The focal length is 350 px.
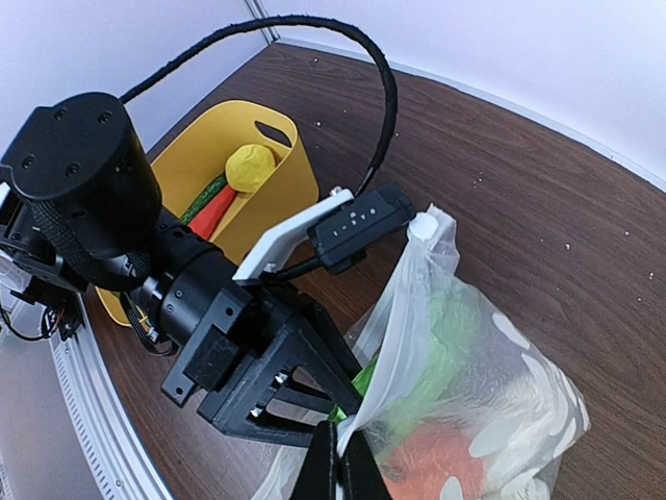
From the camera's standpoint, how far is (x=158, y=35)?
62.0cm

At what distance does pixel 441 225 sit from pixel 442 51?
45.2cm

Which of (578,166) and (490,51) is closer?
(578,166)

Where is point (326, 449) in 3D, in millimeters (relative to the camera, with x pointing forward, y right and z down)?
(75, -3, 48)

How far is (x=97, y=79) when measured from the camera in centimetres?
57.4

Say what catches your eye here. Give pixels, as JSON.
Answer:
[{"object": "black cable", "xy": [389, 92]}]

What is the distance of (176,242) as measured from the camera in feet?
0.57

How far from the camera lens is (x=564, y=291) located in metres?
0.32

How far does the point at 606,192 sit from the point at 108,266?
499 mm

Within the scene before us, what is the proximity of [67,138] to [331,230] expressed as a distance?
125mm

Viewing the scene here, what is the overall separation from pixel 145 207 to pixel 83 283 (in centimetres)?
9.5

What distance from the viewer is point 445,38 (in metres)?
0.46

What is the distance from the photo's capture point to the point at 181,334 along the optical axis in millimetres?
158

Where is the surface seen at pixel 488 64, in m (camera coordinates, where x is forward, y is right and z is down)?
(0.443, 0.223, -0.272)

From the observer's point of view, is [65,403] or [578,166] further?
[65,403]

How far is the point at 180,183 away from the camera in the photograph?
49.4cm

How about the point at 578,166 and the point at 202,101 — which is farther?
the point at 202,101

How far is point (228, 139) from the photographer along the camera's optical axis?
0.50m
